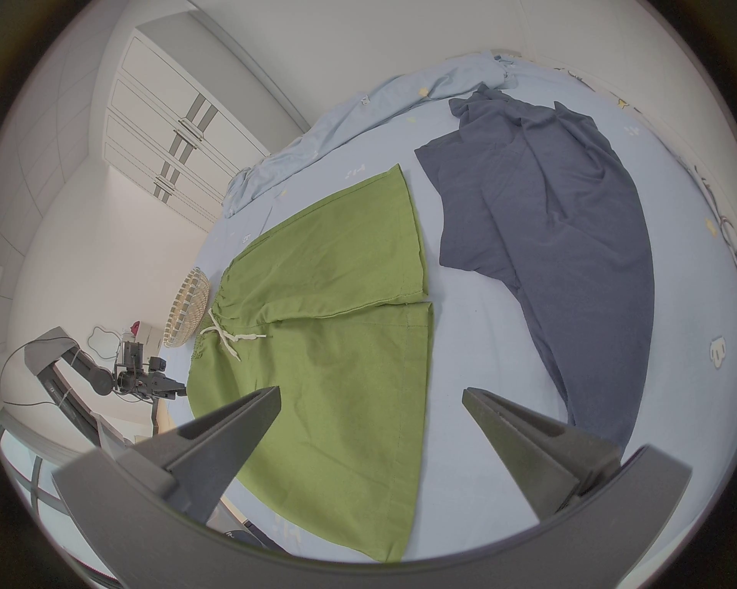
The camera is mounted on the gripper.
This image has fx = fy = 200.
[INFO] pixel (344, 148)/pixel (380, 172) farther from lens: pixel (344, 148)
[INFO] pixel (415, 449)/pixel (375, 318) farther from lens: pixel (375, 318)
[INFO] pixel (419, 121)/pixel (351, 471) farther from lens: pixel (419, 121)
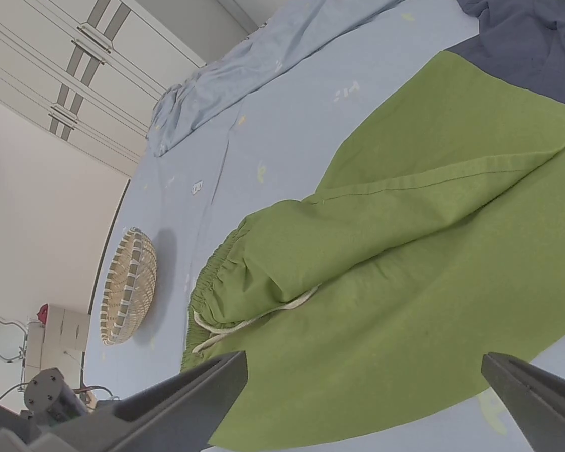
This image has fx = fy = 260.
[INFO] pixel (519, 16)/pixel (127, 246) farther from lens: pixel (127, 246)
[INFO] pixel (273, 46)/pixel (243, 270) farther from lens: pixel (273, 46)
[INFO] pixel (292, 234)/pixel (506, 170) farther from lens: pixel (292, 234)
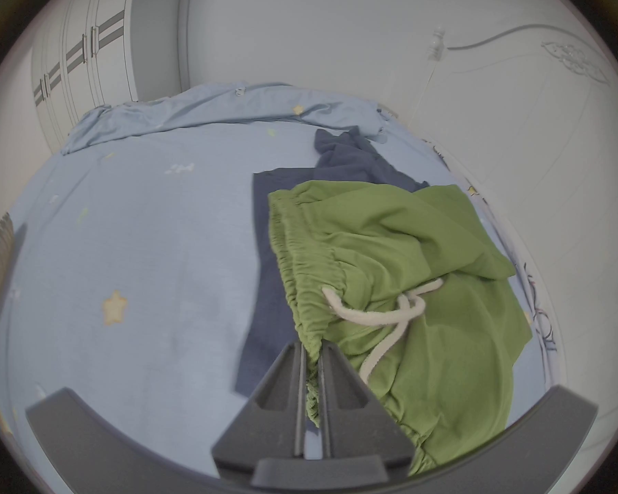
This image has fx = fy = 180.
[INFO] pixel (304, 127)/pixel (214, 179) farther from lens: pixel (304, 127)
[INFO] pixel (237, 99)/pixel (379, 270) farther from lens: pixel (237, 99)
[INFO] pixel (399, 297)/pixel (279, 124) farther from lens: pixel (279, 124)
